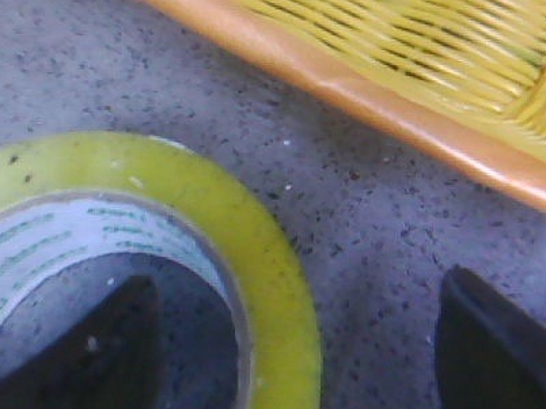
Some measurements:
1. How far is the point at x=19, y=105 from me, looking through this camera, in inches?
8.6 inches
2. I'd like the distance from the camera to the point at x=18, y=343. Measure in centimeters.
19.3 centimeters
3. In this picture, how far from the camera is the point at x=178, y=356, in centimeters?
19.1 centimeters
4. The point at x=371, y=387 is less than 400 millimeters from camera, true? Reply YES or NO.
YES
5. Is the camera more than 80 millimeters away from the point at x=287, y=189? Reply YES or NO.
YES
